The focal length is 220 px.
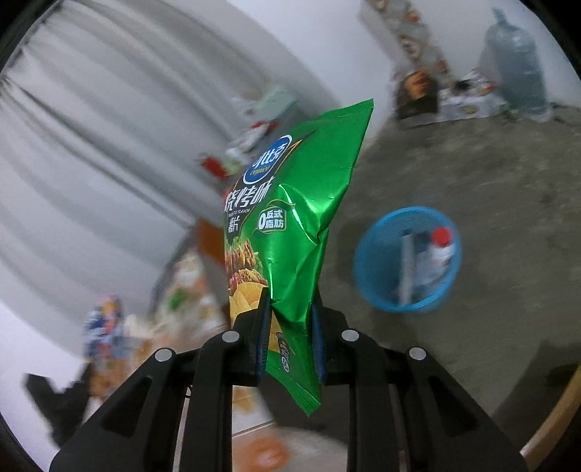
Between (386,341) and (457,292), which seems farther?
(386,341)

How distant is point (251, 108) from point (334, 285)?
0.906 metres

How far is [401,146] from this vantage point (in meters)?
0.902

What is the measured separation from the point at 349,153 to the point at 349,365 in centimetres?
9.3

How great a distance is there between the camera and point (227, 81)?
1.027m

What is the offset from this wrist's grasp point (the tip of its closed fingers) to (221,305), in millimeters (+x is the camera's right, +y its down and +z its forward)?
(-141, 99, 310)

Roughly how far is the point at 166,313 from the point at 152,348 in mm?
153

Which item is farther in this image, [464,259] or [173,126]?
[173,126]

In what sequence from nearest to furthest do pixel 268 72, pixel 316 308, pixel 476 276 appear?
pixel 316 308 → pixel 476 276 → pixel 268 72

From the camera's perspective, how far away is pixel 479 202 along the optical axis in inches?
20.60

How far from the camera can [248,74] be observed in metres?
1.067

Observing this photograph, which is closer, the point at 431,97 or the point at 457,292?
the point at 457,292

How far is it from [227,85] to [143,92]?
496mm

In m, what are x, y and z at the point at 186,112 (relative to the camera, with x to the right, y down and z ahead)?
(-0.574, -0.715, 1.011)

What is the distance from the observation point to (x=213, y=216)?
1.234 m

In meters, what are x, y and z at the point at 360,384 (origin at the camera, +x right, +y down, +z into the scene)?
(0.020, 0.041, 0.051)

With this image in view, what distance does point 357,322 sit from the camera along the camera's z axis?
2.233 ft

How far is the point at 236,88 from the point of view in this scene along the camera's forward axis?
3.496 ft

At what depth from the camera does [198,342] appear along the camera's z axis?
0.363 meters

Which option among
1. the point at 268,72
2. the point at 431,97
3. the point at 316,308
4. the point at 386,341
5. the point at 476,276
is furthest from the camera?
the point at 268,72

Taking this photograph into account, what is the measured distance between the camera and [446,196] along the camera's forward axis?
2.079 ft

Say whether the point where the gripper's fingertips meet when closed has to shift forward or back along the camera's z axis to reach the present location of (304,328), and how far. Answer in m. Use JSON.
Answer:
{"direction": "back", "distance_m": 0.028}

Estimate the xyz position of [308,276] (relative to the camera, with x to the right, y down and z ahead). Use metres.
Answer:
(0.009, 0.017, 0.105)

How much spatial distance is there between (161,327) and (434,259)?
0.749 m

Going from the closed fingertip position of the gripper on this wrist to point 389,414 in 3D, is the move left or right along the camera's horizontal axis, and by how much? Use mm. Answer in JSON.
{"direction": "right", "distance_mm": 25}

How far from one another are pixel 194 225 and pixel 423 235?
98.9cm

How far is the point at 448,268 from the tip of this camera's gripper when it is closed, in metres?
0.393
